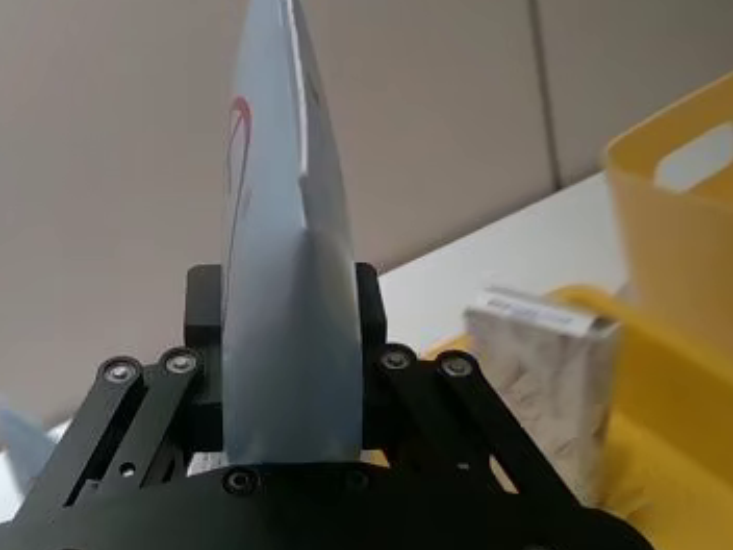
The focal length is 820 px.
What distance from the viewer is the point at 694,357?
43.0 cm

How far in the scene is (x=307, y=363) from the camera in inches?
5.09

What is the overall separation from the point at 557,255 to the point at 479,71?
0.16 m

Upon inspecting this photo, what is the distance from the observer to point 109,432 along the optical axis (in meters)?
0.14

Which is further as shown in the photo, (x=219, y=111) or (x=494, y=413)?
(x=219, y=111)

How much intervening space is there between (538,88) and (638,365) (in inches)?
12.45

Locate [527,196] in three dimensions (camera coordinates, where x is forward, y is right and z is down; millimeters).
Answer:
(744, 140, -70)

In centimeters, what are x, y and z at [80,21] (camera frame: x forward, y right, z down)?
(46.6, -17.2, -15.2)

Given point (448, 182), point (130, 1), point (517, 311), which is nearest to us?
point (517, 311)

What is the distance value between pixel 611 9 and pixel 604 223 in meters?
0.18

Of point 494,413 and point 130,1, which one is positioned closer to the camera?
point 494,413

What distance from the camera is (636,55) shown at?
0.74m

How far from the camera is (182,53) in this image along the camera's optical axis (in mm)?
513

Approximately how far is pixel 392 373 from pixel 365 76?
1.572 ft

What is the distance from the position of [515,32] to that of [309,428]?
58.8cm

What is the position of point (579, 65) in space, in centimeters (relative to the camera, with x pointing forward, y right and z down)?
(71.1, 18.0, -17.8)

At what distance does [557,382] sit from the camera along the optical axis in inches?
15.04

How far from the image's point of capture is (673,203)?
45.1 cm

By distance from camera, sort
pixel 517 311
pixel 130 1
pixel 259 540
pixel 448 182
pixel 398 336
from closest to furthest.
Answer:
pixel 259 540 < pixel 517 311 < pixel 130 1 < pixel 398 336 < pixel 448 182

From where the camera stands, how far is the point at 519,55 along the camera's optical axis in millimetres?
679

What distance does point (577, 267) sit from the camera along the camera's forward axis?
25.15 inches

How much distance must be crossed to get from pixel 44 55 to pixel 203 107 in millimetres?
113

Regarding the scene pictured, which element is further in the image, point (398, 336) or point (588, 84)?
point (588, 84)
